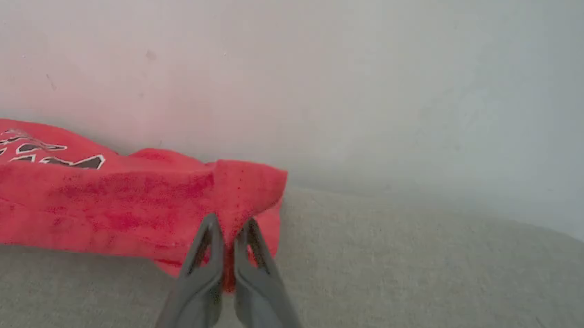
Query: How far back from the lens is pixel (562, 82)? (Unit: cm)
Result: 31.4 centimeters
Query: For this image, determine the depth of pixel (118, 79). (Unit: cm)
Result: 32.6 centimeters
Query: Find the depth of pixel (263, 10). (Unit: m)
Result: 0.281 meters
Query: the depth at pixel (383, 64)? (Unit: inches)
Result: 12.2 inches
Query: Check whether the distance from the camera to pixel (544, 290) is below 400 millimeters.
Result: yep
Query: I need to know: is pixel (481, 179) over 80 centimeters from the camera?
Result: nope
